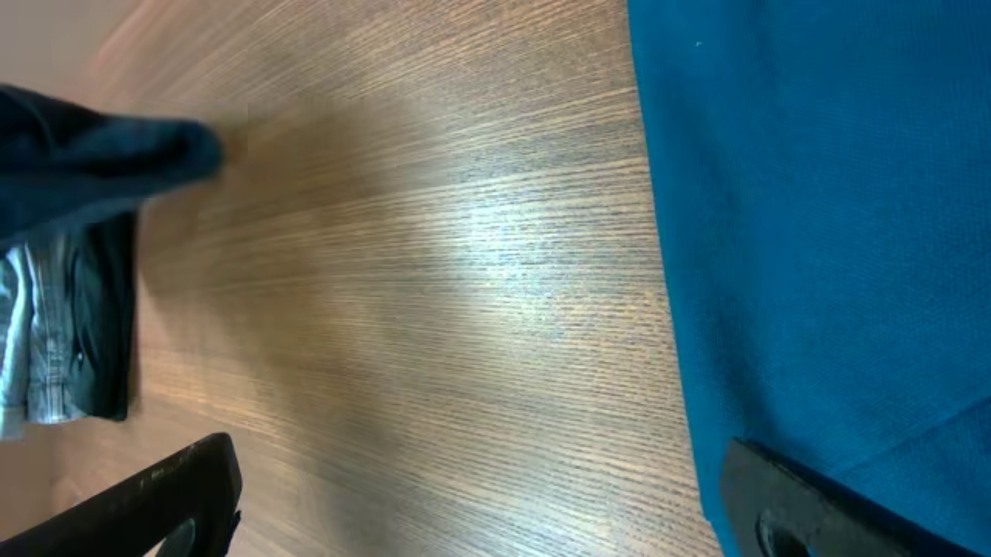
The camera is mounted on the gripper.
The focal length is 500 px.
For the TCP to reach the navy cloth at pixel (816, 99), what translation is needed in the TCP frame?
A: 9 centimetres to the left, then 6 centimetres up, then 7 centimetres forward
B: 9 centimetres to the left, then 6 centimetres down, then 7 centimetres forward
C: 9 centimetres to the right, then 6 centimetres down, then 7 centimetres forward
D: 9 centimetres to the right, then 6 centimetres up, then 7 centimetres forward
-> D
